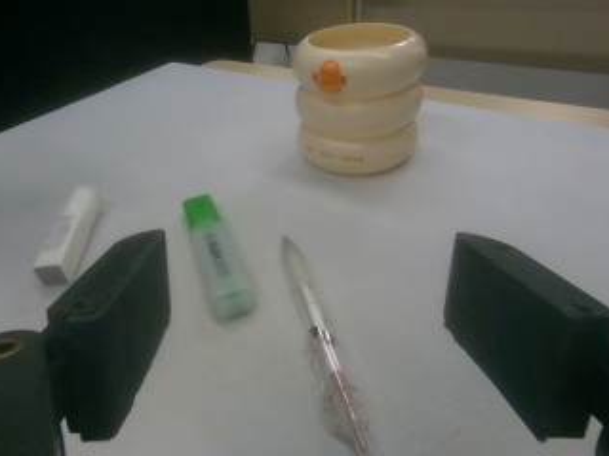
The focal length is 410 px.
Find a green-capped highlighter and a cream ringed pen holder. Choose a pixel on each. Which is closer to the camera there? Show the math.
Green-capped highlighter: pixel (221, 263), depth ≈ 25.1 cm
Cream ringed pen holder: pixel (358, 61), depth ≈ 28.3 cm
Depths: 25.1 < 28.3
Closer: green-capped highlighter
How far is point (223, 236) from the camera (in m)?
0.276
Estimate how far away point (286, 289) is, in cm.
24.9
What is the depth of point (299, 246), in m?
0.280
